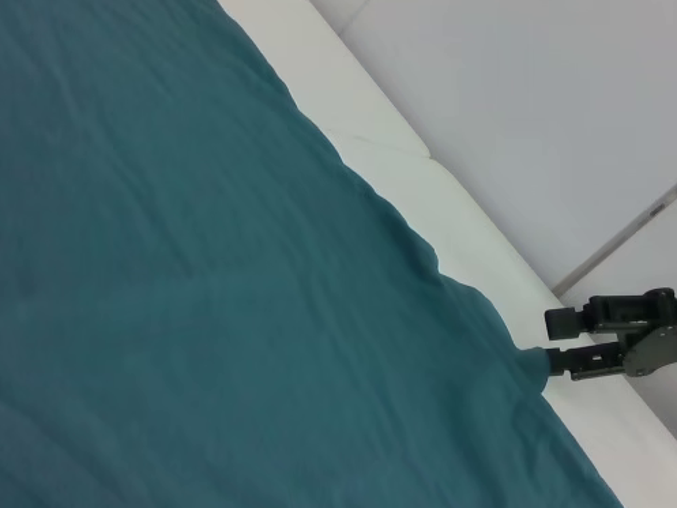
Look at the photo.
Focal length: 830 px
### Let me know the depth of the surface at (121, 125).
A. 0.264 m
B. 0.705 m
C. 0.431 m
C

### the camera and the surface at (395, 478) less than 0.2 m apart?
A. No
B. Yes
A

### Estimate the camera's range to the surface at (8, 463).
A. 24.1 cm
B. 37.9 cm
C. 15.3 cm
A

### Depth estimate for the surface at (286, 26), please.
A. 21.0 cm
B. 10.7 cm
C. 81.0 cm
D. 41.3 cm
C

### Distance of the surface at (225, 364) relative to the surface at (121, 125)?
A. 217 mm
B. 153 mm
B

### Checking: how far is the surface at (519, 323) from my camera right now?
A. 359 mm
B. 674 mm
B

